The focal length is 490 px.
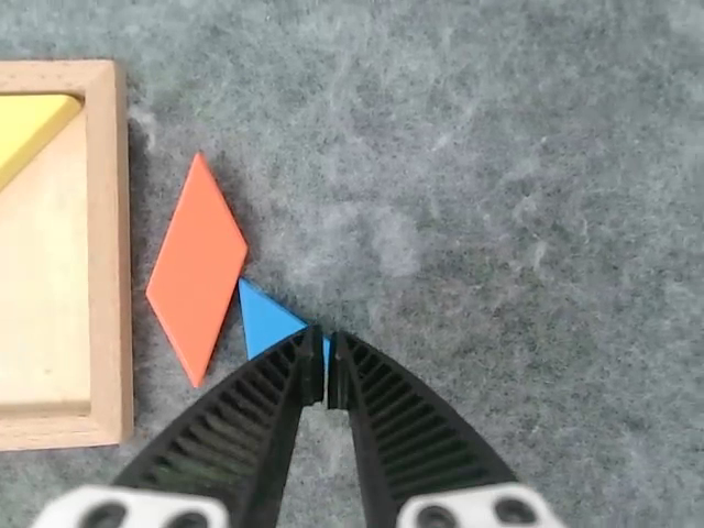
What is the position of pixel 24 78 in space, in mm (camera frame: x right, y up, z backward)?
(-107, 59, -156)

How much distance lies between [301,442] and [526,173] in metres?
0.12

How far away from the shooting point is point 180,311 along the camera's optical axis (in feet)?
0.52

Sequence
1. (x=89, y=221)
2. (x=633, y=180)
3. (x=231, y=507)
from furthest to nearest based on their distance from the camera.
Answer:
(x=633, y=180), (x=89, y=221), (x=231, y=507)

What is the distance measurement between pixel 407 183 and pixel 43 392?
0.14m

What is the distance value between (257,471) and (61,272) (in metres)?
0.11

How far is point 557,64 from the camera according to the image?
6.94 inches

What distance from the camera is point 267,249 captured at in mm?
169

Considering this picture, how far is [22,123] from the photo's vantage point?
156mm

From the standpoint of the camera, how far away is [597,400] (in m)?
0.17

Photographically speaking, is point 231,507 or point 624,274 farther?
point 624,274

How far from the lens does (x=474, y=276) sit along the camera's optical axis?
0.566ft

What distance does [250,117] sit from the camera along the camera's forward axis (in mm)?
169

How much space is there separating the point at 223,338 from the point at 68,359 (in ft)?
0.16

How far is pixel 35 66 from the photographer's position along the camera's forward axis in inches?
6.15

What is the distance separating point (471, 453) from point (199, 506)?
0.05 meters

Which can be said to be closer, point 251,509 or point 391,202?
point 251,509

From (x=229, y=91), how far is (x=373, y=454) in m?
0.13

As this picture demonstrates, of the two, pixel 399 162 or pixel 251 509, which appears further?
pixel 399 162

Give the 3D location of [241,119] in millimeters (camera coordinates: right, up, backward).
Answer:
(-41, 49, -169)

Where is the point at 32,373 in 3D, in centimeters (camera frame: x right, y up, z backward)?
(-10.6, -3.5, -15.9)

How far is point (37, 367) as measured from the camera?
15.9 cm

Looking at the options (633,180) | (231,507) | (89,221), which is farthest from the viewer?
(633,180)
